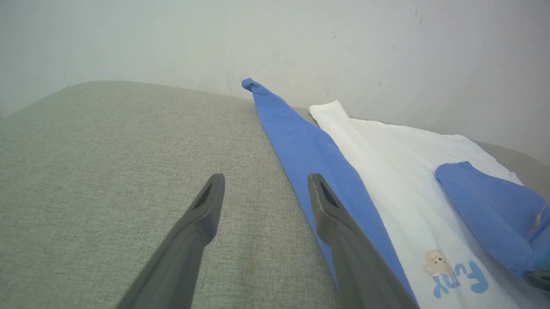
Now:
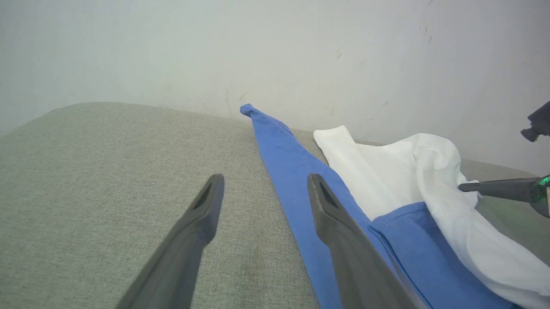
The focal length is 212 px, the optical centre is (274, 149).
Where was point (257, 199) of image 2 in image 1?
[258, 154]
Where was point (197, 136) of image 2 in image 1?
[202, 106]
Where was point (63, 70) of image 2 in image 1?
[69, 51]
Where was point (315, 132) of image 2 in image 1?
[311, 107]
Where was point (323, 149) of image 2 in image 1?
[318, 121]
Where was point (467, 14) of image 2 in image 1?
out of view
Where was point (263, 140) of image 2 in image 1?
[262, 110]
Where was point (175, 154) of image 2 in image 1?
[184, 120]
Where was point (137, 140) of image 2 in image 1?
[148, 108]
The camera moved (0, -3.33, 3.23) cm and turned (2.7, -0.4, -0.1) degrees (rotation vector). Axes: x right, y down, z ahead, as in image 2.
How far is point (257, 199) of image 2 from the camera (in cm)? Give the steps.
Match in image 1: (258, 154)
Lens distortion: small
Without the rotation = (258, 154) rotated by (-2.7, 0.4, 0.1) degrees = (259, 164)
Shift in y = 164 - 199 = -35 px
Pixels from centre = 164 - 149 = 15 px
Depth = (focal length · move down - pixels from centre · move ahead) / shift = (212 · (-3.33) - 15 · 3.23) / (-35) = (-705.96 - 48.45) / (-35) = -754.41 / (-35) = 21.6 cm
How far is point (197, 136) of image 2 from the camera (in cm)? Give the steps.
Match in image 1: (202, 106)
Lens distortion: small
Without the rotation = (202, 106) rotated by (-2.7, 0.4, 0.1) degrees = (204, 116)
Shift in y = 116 - 136 = -20 px
Pixels from centre = 116 - 149 = -33 px
Depth = (focal length · move down - pixels from centre · move ahead) / shift = (212 · (-3.33) - (-33) · 3.23) / (-20) = (-705.96 - (-106.59)) / (-20) = -599.37 / (-20) = 30.0 cm
